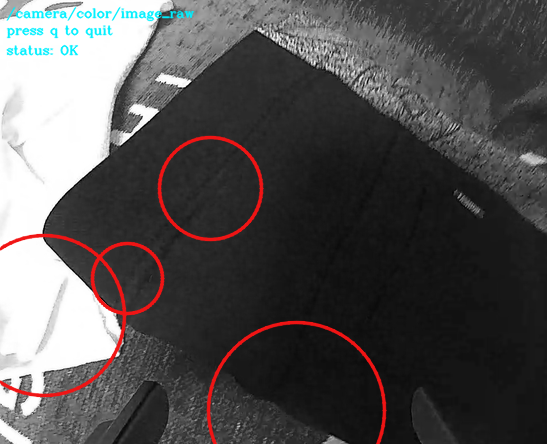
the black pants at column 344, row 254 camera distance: 5.9 inches
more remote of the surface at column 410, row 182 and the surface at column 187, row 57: the surface at column 187, row 57
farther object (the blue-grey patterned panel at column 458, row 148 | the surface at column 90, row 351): the blue-grey patterned panel at column 458, row 148
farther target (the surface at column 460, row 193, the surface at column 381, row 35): the surface at column 381, row 35
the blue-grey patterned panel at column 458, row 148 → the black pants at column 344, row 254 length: 3.8 inches
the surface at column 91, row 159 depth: 6.5 inches
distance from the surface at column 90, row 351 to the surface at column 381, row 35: 11.2 inches
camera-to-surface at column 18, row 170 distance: 6.1 inches
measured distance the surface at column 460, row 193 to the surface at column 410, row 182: 1.3 inches
